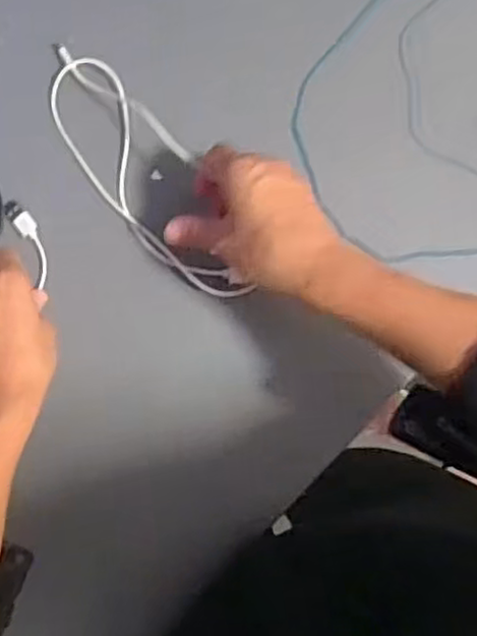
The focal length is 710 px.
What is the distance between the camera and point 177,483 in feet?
1.739

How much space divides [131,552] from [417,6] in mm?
457

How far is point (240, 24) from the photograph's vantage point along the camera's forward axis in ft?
2.179

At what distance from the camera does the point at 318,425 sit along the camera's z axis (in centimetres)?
50.9

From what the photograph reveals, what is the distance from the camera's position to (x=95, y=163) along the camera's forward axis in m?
0.516

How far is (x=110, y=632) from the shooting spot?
503mm

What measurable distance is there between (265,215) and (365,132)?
7.20 inches

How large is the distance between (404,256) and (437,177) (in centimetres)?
6.2

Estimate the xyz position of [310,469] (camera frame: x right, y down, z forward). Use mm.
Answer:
(45, 104, 507)

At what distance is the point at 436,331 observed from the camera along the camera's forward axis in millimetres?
375

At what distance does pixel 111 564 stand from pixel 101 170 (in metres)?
0.291

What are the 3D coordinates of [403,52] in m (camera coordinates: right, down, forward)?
(0.118, -0.199, 0.548)

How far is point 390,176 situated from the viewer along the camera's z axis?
0.554 m

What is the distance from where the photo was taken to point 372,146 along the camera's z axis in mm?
557

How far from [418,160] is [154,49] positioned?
11.06 inches

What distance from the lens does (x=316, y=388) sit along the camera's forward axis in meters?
0.512

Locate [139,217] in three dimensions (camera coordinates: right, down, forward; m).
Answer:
(-0.076, -0.075, 0.518)
